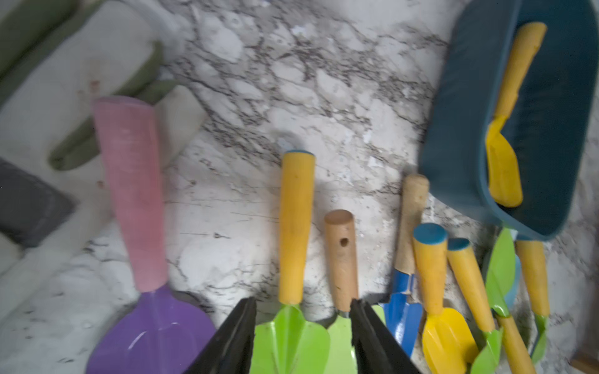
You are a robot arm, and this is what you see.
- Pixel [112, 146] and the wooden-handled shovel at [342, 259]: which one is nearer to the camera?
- pixel [112, 146]
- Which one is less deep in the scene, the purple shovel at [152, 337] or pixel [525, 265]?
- the purple shovel at [152, 337]
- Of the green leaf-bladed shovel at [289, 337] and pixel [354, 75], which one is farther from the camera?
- pixel [354, 75]
